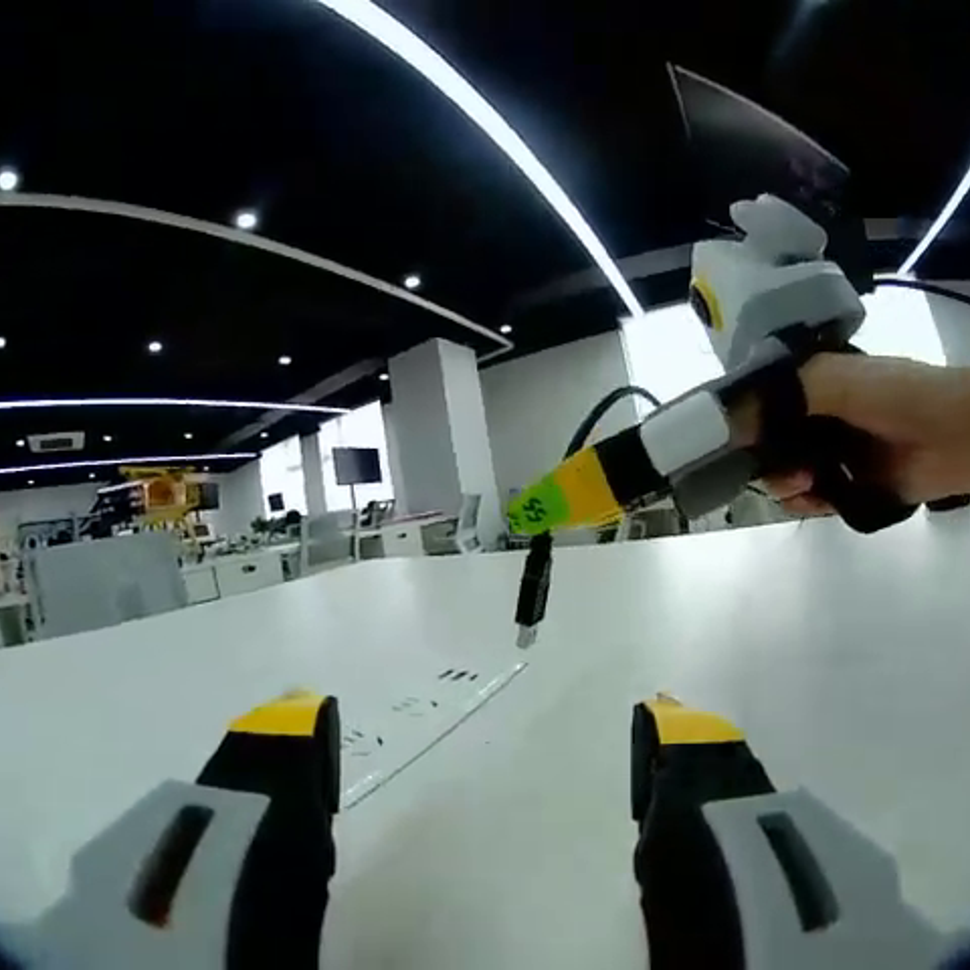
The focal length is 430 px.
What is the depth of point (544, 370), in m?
5.181
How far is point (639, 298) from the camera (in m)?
4.066
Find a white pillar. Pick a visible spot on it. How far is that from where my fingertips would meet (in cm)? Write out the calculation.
Where the fingertips would meet: pixel (469, 661), depth: about 12.4 cm
White pillar: pixel (437, 415), depth: about 420.5 cm
Forward = object depth - fingertip depth = 420.5 - 12.4 = 408.1 cm
Right of the fingertips: about -40.0 cm
Down from the fingertips: about -87.2 cm
Straight-line distance = sqrt(forward^2 + right^2 + down^2) = sqrt(408.1^2 + (-40.0)^2 + (-87.2)^2) = 419.2 cm
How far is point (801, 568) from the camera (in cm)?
30.7
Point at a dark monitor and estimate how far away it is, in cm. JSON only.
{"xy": [356, 465], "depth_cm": 402.8}
